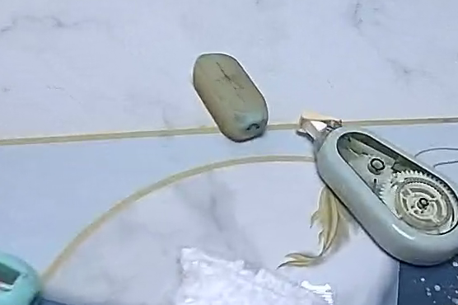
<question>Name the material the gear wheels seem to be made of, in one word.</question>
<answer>Plastic</answer>
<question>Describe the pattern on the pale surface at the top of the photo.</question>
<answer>Faint grey marbling</answer>
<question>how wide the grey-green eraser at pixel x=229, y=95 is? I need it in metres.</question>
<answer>around 0.027 m</answer>
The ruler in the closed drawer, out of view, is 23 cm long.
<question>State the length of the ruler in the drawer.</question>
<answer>The ruler in the drawer is 23 cm long.</answer>
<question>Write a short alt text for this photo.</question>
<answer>A worn, rounded block and a pale green device with visible gears lie on a marbled surface with gold lines.</answer>
